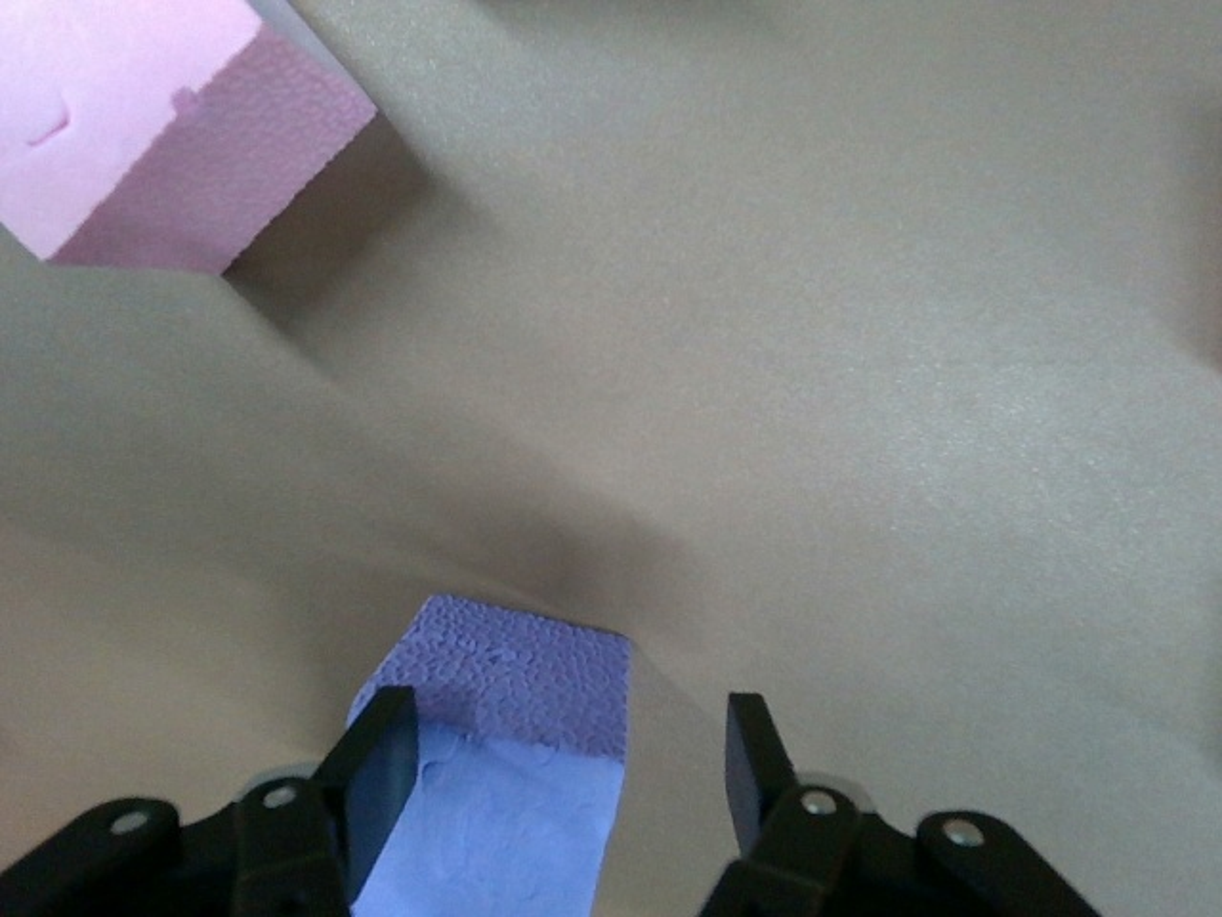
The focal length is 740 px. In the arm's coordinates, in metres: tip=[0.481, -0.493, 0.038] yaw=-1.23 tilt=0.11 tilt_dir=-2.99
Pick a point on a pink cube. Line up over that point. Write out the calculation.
Pink cube: pixel (165, 127)
Spot straight below the gripper: (570, 746)
Gap right in the picture ≈ -0.064 m
Gap up in the picture ≈ 0.127 m
Picture right, in the arm's axes = (cos(yaw), sin(yaw)) = (cos(-1.23), sin(-1.23)) = (0.334, -0.942)
Picture up, in the arm's axes = (-sin(yaw), cos(yaw)) = (0.942, 0.334)
Move = gap right · picture right + gap up · picture up = -0.064 · (0.334, -0.942) + 0.127 · (0.942, 0.334) = (0.098, 0.103) m
Target = tip + move = (0.481, -0.493) + (0.098, 0.103) = (0.579, -0.390) m
Distance to move = √(0.098² + 0.103²) = 0.142 m
Lined up before moving (within 0.02 m)? 0.142 ≥ 0.02, so no
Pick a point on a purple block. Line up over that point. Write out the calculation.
Purple block: pixel (503, 763)
Spot straight below the gripper: (570, 746)
Gap right in the picture ≈ -0.013 m
Gap up in the picture ≈ 0.006 m, ignoring height (the point only appears below the landing spot because of the viewpoint)
Picture right, in the arm's axes = (cos(yaw), sin(yaw)) = (cos(-1.23), sin(-1.23)) = (0.334, -0.942)
Picture up, in the arm's axes = (-sin(yaw), cos(yaw)) = (0.942, 0.334)
Move = gap right · picture right + gap up · picture up = -0.013 · (0.334, -0.942) + 0.006 · (0.942, 0.334) = (0.001, 0.014) m
Target = tip + move = (0.481, -0.493) + (0.001, 0.014) = (0.482, -0.479) m
Distance to move = √(0.001² + 0.014²) = 0.014 m
Lined up before moving (within 0.02 m)? 0.014 < 0.02, so yes
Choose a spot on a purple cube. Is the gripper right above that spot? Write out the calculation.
Purple cube: pixel (506, 717)
Spot straight below the gripper: (570, 746)
Gap right in the picture ≈ -0.013 m
Gap up in the picture ≈ 0.011 m
Picture right, in the arm's axes = (cos(yaw), sin(yaw)) = (cos(-1.23), sin(-1.23)) = (0.334, -0.942)
Picture up, in the arm's axes = (-sin(yaw), cos(yaw)) = (0.942, 0.334)
Move = gap right · picture right + gap up · picture up = -0.013 · (0.334, -0.942) + 0.011 · (0.942, 0.334) = (0.006, 0.016) m
Target = tip + move = (0.481, -0.493) + (0.006, 0.016) = (0.487, -0.477) m
Distance to move = √(0.006² + 0.016²) = 0.017 m
Lined up (within 0.02 m)? 0.017 < 0.02, so yes
